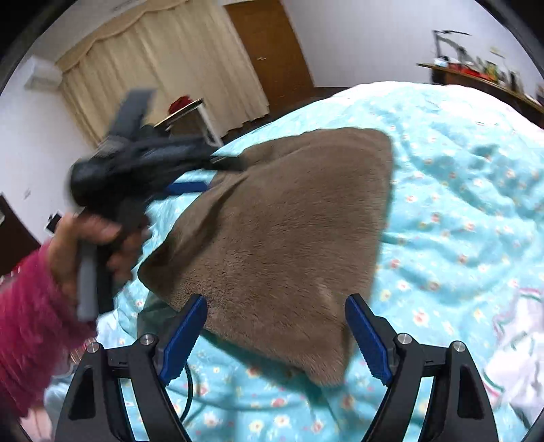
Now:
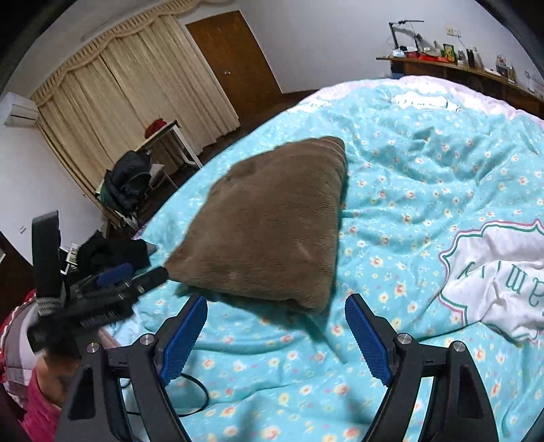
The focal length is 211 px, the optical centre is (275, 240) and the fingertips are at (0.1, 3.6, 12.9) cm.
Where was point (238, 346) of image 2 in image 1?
[212, 398]
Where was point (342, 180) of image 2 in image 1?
[386, 189]
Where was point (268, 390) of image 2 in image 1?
out of view
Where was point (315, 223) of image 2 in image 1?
[346, 244]
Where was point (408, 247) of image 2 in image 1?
[458, 299]
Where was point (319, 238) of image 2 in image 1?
[349, 267]
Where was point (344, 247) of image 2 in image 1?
[381, 287]
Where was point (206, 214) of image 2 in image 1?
[200, 208]
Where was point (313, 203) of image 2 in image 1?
[348, 216]
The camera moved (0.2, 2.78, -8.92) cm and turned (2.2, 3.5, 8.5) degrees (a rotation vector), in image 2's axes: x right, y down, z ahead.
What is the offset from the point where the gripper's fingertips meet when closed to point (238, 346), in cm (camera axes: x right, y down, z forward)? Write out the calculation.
Match in image 1: (212, 398)
Lens distortion: too large to triangulate
Depth by eye ≈ 22.1 cm
Right of the camera ≈ -4.3 cm
Down from the camera ≈ 12.3 cm
Offset = (right, down, depth) - fingertips = (-4.3, 12.3, 22.1) - (0.1, 3.6, 12.9) = (-4.4, 8.7, 9.2) cm
Between the fingers? no
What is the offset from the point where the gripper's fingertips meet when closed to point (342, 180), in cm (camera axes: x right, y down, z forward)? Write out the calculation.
Match in image 1: (386, 189)
Lens distortion: too large to triangulate
Depth by eye ≈ 31.3 cm
Right of the camera ≈ 10.6 cm
Down from the camera ≈ -9.5 cm
Offset = (right, down, depth) - fingertips = (10.6, -9.5, 31.3) - (0.1, 3.6, 12.9) = (10.5, -13.1, 18.4) cm
Between the fingers? no
